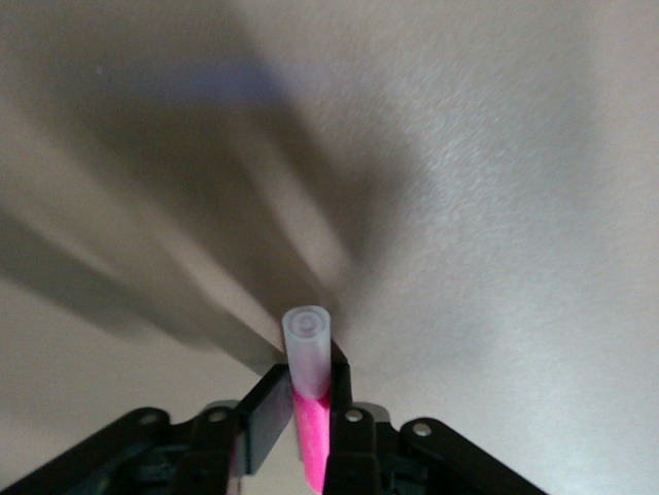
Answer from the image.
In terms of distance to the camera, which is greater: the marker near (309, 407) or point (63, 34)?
the marker near (309, 407)
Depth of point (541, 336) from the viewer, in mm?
approx. 154 mm
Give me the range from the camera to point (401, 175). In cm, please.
approx. 10.6 cm
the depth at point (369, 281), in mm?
approx. 131 mm
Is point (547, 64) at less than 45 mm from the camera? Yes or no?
no
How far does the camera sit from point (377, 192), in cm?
approx. 10.9 cm
